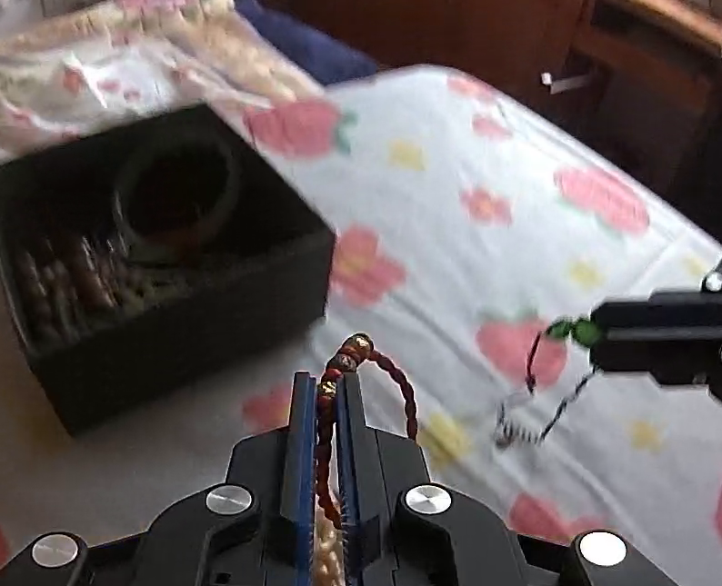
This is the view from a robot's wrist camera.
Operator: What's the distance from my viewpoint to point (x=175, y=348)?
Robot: 0.203 m
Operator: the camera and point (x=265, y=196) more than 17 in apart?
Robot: No
